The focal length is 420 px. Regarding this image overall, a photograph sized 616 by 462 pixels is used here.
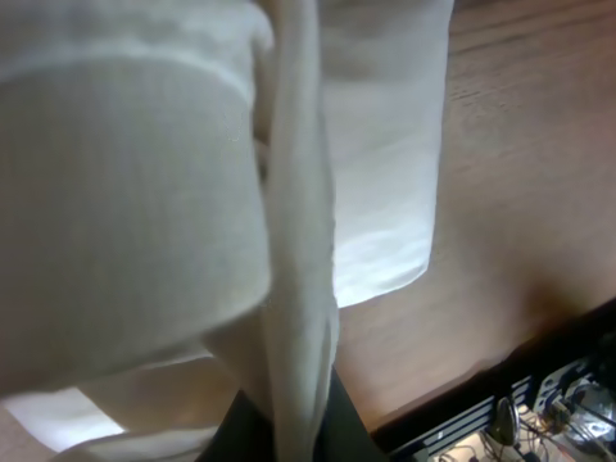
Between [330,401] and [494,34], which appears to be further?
[494,34]

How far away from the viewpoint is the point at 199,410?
0.262m

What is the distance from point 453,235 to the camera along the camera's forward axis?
0.279 m

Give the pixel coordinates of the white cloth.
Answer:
[143,193]

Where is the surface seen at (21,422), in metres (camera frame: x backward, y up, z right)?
(-0.213, -0.101, -0.151)

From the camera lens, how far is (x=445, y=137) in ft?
0.765

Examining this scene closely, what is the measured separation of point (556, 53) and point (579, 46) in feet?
0.058

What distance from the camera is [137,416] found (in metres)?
0.246

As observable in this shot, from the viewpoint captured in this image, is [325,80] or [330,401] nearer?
[330,401]

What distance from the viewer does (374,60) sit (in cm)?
19.3

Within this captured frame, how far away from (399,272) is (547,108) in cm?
13.4

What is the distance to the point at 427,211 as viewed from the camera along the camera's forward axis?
25.7 cm

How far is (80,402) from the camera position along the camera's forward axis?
0.223m

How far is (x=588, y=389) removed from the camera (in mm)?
436

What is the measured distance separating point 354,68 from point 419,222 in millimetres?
108

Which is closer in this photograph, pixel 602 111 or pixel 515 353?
pixel 602 111

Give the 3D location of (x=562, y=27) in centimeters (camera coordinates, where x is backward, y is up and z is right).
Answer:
(-22.7, 11.0, 13.8)

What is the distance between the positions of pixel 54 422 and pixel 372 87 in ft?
0.802
